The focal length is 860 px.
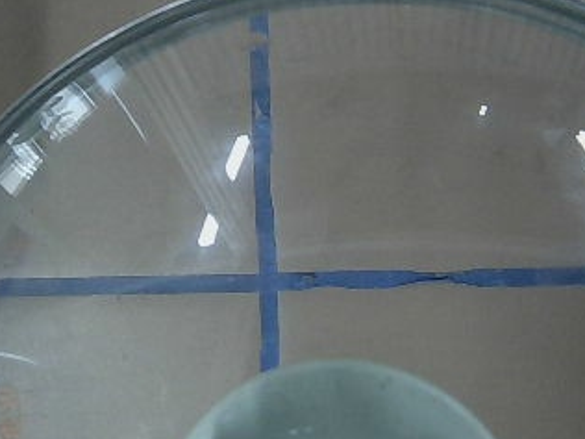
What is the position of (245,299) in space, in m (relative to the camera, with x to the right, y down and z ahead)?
(-0.026, 0.043, 0.464)

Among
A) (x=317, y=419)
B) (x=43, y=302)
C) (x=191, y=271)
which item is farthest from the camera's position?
(x=191, y=271)

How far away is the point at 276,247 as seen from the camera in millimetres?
459

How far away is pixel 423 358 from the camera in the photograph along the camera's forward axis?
1.509 feet

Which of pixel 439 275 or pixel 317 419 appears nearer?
pixel 317 419

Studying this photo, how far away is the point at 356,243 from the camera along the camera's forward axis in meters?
0.457

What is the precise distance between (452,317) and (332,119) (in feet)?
0.403

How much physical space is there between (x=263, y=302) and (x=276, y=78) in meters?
0.122

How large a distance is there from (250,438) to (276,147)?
299 millimetres

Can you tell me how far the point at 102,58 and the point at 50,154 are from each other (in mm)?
29

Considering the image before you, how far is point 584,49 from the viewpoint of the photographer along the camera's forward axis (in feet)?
0.685

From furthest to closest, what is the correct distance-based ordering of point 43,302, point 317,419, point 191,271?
1. point 191,271
2. point 43,302
3. point 317,419

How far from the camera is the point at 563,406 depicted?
1.501 feet

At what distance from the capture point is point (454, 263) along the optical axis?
0.455 m

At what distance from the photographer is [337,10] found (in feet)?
0.705

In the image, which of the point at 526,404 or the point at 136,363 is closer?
the point at 136,363

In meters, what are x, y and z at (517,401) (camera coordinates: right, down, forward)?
(0.119, 0.096, 0.459)

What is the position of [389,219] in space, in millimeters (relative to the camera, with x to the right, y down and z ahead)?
(51, 0, 455)

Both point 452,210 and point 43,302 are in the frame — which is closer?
point 43,302

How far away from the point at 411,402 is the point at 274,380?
0.026 meters

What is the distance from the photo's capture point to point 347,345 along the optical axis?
46.2 cm

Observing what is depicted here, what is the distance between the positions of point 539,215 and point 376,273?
0.089 m

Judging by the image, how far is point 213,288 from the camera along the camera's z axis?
458 millimetres
